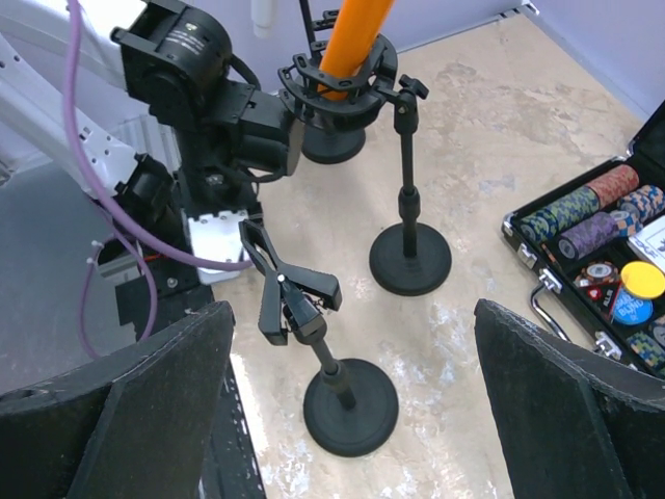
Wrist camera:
**Question:** What's the depth to the spot at pixel (x=317, y=322)?
**Answer:** 26.0 centimeters.

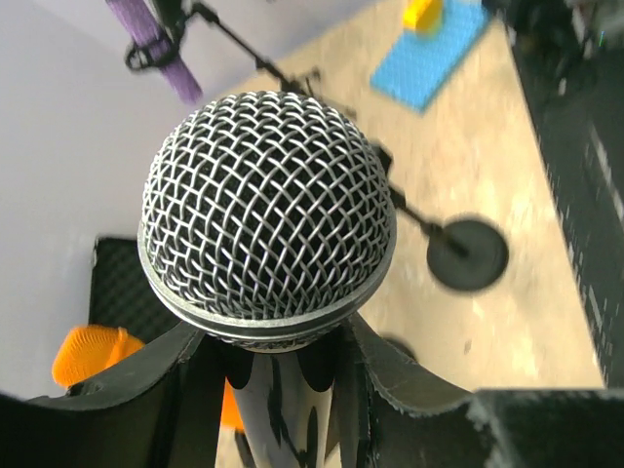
**Question:** What's the depth to the spot at pixel (x=85, y=95)?
**Answer:** 86.9 centimeters.

